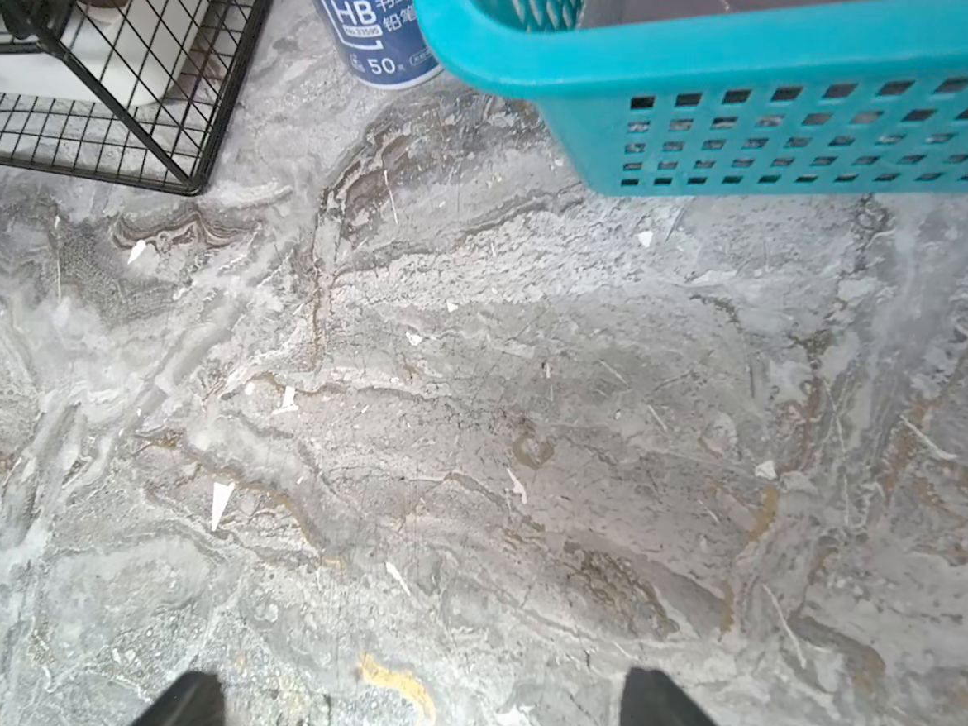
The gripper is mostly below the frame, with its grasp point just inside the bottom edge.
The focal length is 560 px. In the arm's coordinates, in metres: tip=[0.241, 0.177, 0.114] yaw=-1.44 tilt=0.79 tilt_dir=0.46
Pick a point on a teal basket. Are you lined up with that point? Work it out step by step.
Teal basket: pixel (867, 48)
Spot straight below the gripper: (532, 628)
Gap right in the image ≈ 0.082 m
Gap up in the image ≈ 0.108 m
Image right, in the arm's axes = (cos(yaw), sin(yaw)) = (cos(-1.44), sin(-1.44)) = (0.130, -0.991)
Image up, in the arm's axes = (-sin(yaw), cos(yaw)) = (0.991, 0.130)
Move = gap right × image right + gap up × image up = 0.082 × (0.130, -0.991) + 0.108 × (0.991, 0.130) = (0.118, -0.067) m
Target = tip + move = (0.241, 0.177) + (0.118, -0.067) = (0.359, 0.110) m
Length of the move = √(0.118² + (-0.067)²) = 0.136 m
Lined up (within 0.02 m)? 0.136 ≥ 0.02, so no
